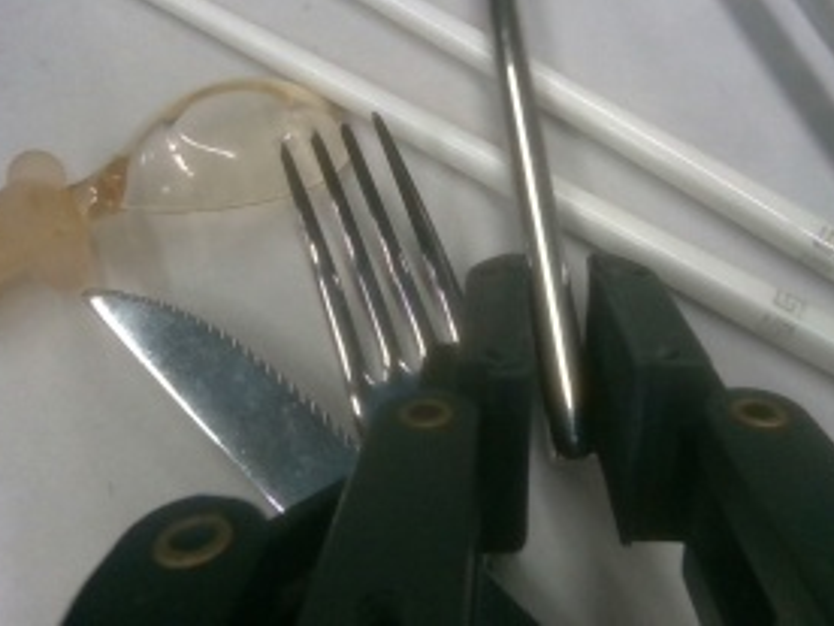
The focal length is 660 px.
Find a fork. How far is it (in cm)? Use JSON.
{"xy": [379, 379], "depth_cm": 11.3}
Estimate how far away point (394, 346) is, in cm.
11.4
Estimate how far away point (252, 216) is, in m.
0.12
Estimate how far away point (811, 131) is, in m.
0.12
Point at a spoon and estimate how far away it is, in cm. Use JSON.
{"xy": [197, 164], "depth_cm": 12.2}
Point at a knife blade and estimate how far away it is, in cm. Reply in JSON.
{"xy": [279, 436], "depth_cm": 10.4}
